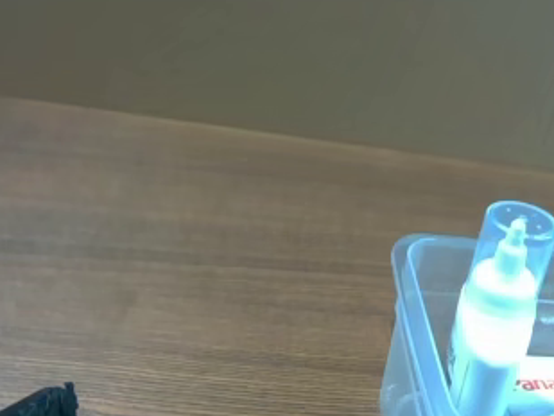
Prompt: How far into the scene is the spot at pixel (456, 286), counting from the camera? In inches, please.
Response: 12.0 inches

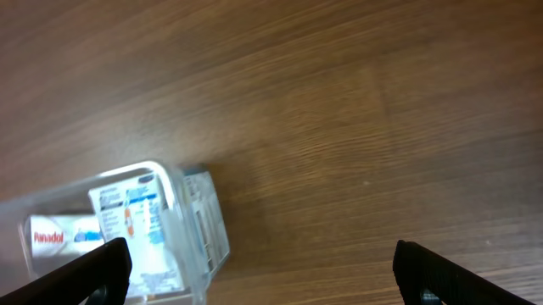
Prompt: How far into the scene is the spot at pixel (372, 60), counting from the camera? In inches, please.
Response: 10.6 inches

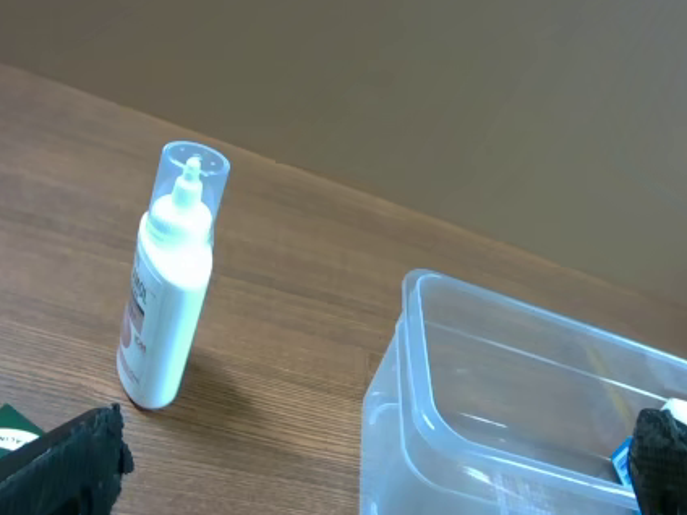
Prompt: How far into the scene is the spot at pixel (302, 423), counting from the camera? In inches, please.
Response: 12.5 inches

